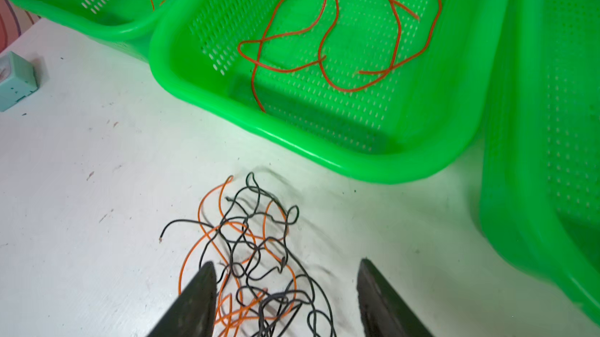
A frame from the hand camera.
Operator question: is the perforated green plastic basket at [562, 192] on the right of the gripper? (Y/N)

Y

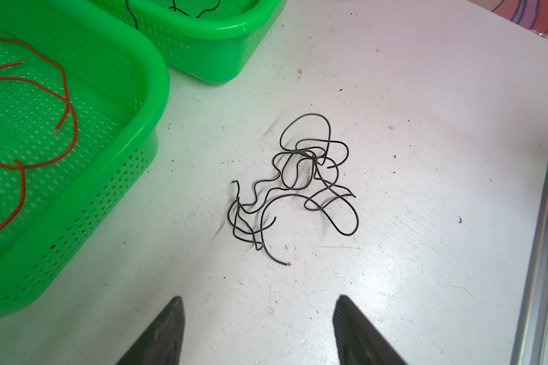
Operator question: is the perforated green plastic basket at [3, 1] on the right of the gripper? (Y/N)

N

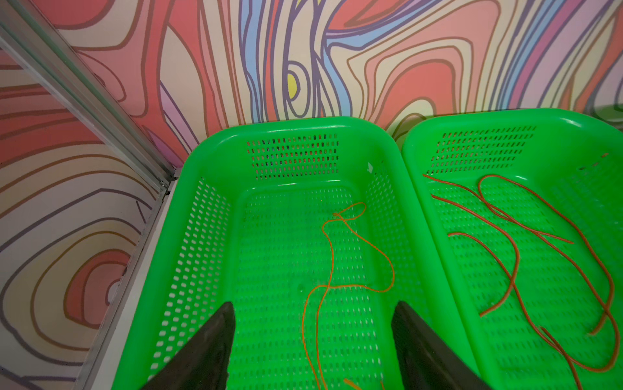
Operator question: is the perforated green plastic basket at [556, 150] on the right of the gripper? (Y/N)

Y

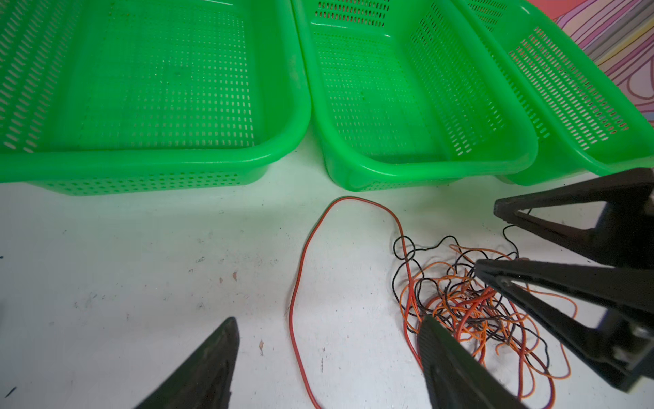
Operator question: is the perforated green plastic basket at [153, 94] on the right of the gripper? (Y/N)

N

